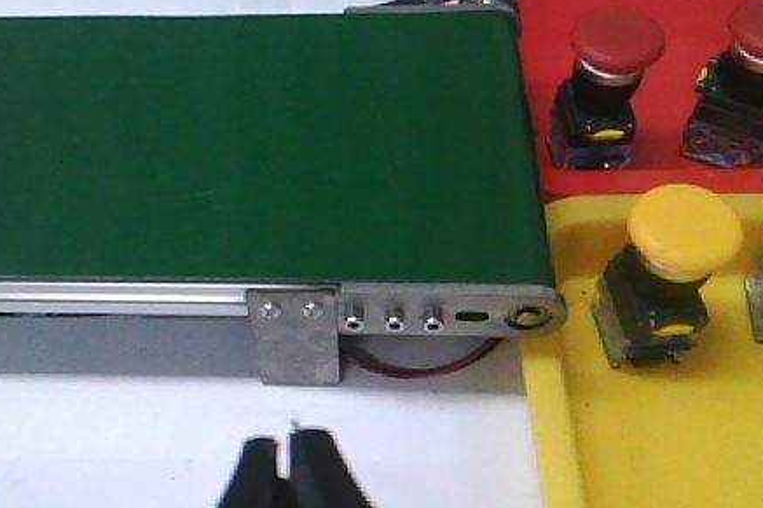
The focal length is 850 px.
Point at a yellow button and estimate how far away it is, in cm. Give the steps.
Pixel: (683, 229)
Opposite edges: (658, 187), (711, 271)
Apparent size = √((711 - 658)² + (271 - 187)²) = 99 px
Physical size ≈ 3.6 cm
Depth = focal length × physical size / apparent size = 850 × 3.6 / 99 = 30.9 cm
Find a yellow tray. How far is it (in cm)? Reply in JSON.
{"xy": [695, 473], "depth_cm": 32.4}
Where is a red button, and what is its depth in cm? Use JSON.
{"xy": [618, 41], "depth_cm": 35.7}
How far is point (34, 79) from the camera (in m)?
0.382
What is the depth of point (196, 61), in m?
0.381
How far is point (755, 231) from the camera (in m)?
0.357
